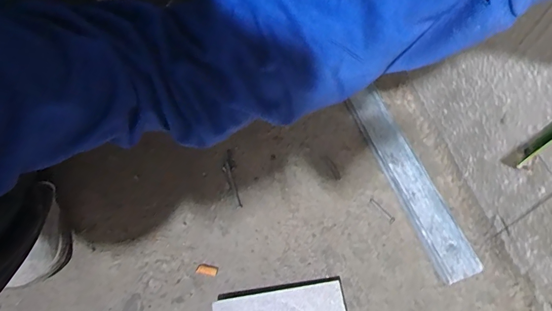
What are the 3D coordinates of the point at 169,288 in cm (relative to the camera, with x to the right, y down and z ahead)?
(-13.3, 16.6, 49.8)

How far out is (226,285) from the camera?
1.616 ft

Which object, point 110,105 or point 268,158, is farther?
point 268,158

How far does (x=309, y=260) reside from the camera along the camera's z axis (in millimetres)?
507

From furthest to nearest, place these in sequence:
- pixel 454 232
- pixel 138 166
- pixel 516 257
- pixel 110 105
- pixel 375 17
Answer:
1. pixel 138 166
2. pixel 454 232
3. pixel 516 257
4. pixel 110 105
5. pixel 375 17

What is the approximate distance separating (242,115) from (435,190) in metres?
0.369

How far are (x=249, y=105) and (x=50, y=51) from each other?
11.2 centimetres

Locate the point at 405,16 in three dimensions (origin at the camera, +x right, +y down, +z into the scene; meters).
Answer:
(0.067, -0.072, 0.206)

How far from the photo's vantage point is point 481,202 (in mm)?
484

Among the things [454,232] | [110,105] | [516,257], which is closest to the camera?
[110,105]

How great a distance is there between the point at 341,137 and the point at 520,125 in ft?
0.790

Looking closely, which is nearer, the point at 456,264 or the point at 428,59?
the point at 428,59

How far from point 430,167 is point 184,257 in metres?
0.350

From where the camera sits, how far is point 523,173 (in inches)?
15.88

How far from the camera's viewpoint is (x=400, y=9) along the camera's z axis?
0.668 feet

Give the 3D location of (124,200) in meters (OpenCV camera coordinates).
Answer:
(-0.205, 0.062, 0.540)

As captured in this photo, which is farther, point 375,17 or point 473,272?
point 473,272

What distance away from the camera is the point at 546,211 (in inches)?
15.14

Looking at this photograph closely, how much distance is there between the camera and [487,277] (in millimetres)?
479

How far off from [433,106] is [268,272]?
312 millimetres

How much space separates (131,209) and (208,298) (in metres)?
0.158

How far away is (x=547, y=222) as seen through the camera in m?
0.386

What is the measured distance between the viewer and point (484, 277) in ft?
1.574
